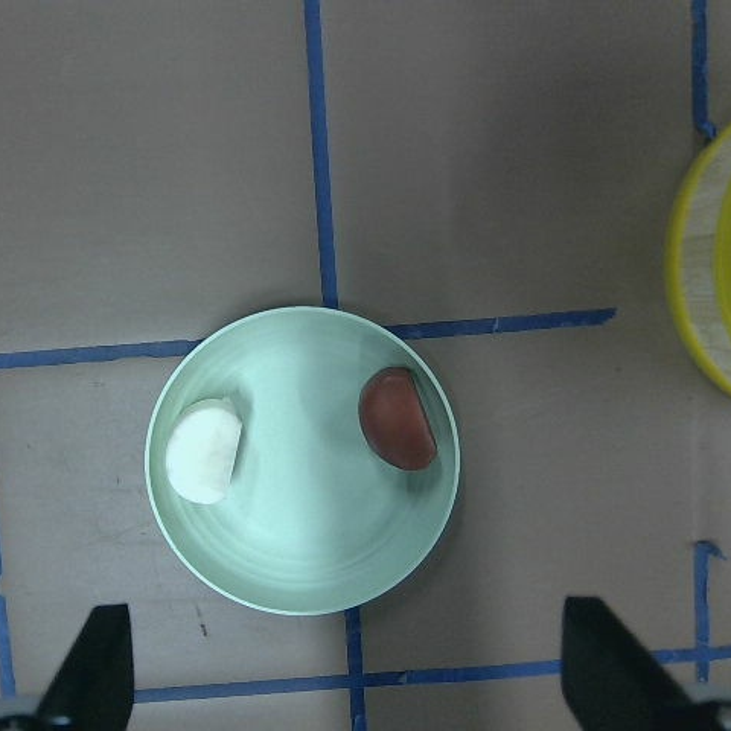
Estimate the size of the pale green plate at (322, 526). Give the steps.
Real size ~ 19.9 cm
Edge pixels: (146, 461), (459, 461)
Size in pixels = 459 - 146 = 313 px
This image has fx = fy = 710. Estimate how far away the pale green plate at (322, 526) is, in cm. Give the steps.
Depth = focal length * real size / size in pixels = 710 * 19.9 / 313 = 45.1 cm
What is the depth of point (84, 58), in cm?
44.9
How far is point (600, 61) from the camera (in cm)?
45.1
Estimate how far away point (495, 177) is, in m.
0.457
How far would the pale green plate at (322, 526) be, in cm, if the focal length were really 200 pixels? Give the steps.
Depth = focal length * real size / size in pixels = 200 * 19.9 / 313 = 12.7 cm
